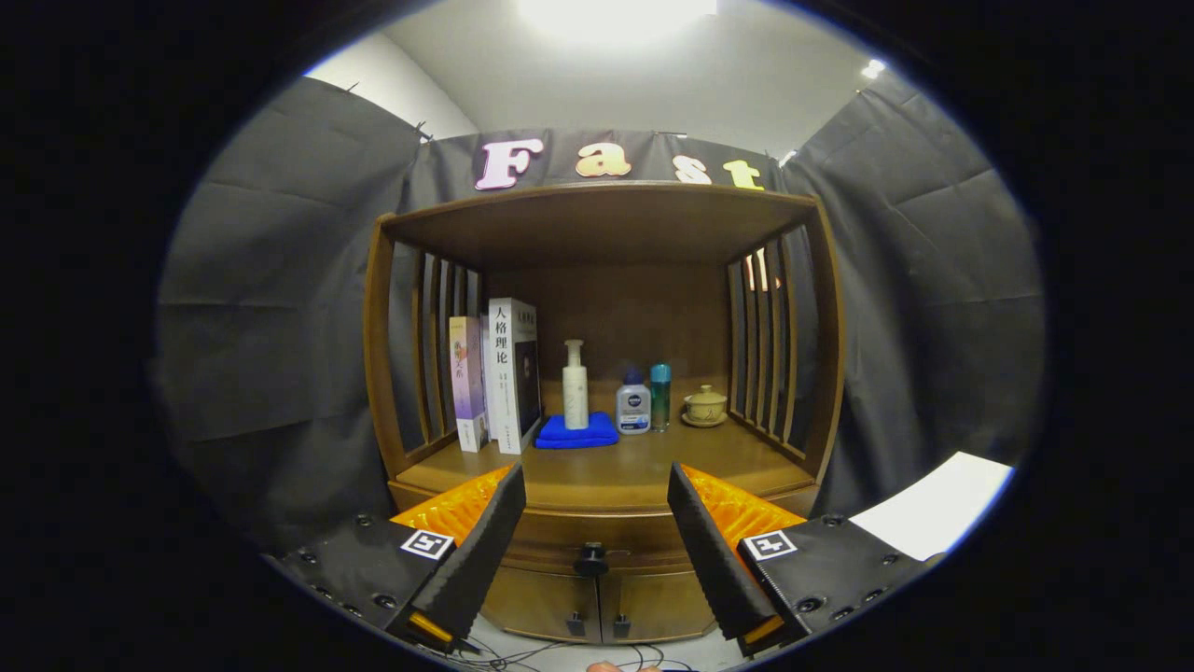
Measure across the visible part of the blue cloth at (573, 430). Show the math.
True span ≈ 12.1 cm
Edge pixels: (539, 433), (614, 428)
Span in the image = √((614 − 539)² + (433 − 428)²) = 75 px
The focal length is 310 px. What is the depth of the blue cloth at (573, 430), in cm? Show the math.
Depth = focal length × true span ÷ span in the image = 310 × 12.1 ÷ 75 = 50.0 cm
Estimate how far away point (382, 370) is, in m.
0.309
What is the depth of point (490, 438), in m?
0.474
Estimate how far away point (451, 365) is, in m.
0.415
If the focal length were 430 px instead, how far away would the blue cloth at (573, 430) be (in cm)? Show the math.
Depth = focal length × true span ÷ span in the image = 430 × 12.1 ÷ 75 = 69.4 cm
